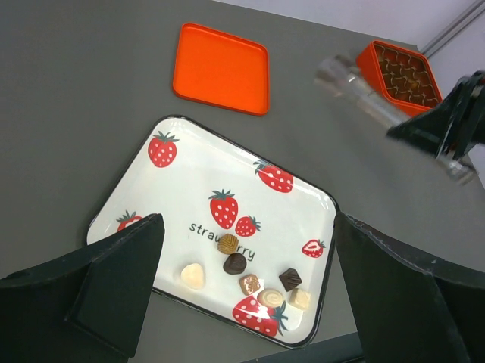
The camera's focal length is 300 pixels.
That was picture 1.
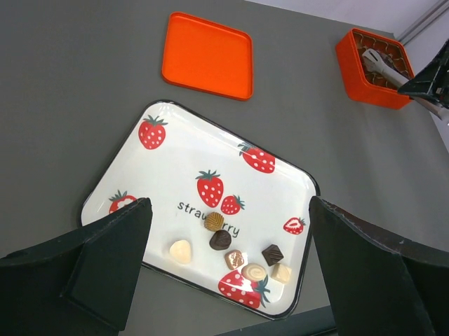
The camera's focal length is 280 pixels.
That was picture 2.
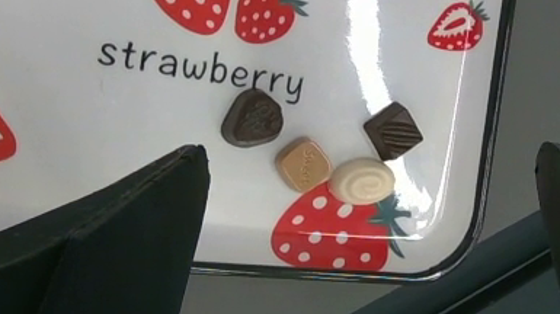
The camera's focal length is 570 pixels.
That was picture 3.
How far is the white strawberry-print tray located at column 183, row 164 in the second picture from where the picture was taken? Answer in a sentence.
The depth is 45.8 cm.

